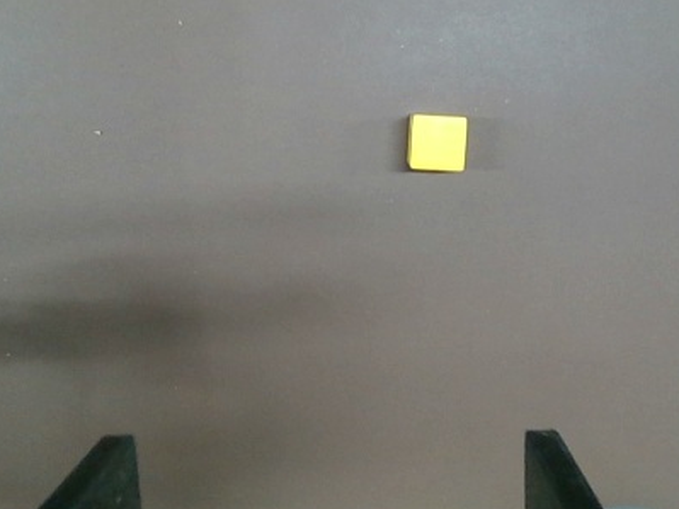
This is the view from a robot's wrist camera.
Measure the straight-line distance from the surface at <329, 80> to the block at <438, 143>. A rough figure will do. -> 0.13 m
Estimate the real-world distance between the surface at <211, 111> and the surface at <315, 138>. A rough figure will do. -> 0.11 m
So is the surface at <533, 108> further from the camera than 1 m, would you say? Write 1 for yes and 0 for no. -> 0
Check whether the distance from the camera to the surface at <513, 368> is below 0.3 m. Write 1 for yes and 0 for no. -> 0
What depth would a depth sensor at the camera report for the block at <438, 143>? A rough figure will do. -> 0.61 m
Camera-to-surface at <363, 145> range? A rough figure will do. -> 0.65 m
From where this photo was taken, how far away is the surface at <211, 111>? A rough figure will do. -> 0.65 m
